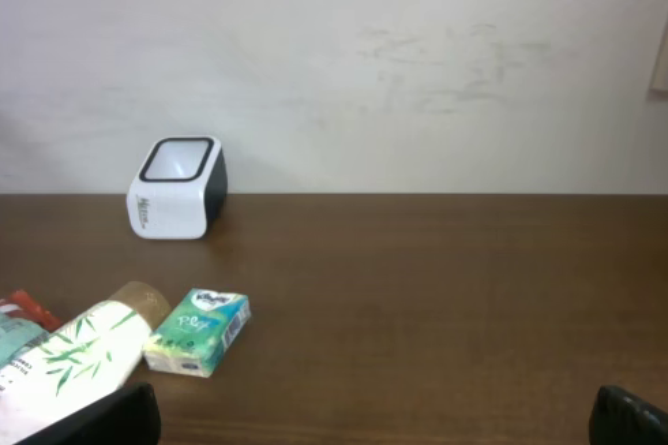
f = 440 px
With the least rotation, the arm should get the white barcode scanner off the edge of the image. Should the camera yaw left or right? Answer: right
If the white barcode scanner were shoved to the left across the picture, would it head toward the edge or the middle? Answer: the edge
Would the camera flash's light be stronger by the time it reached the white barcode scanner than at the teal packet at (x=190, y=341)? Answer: no
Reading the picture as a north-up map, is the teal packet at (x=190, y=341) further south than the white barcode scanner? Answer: yes
